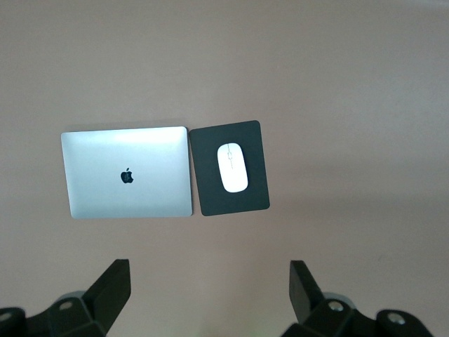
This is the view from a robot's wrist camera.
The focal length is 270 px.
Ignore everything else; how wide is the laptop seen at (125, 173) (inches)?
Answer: roughly 8.2 inches
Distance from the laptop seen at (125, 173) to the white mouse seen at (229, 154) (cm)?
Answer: roughly 25.3 centimeters
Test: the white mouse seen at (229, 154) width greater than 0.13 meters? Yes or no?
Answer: no
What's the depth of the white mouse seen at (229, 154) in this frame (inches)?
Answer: roughly 24.2 inches
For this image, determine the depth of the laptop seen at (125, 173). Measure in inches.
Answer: roughly 25.3 inches
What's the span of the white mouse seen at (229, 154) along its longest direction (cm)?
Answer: roughly 11.1 centimeters
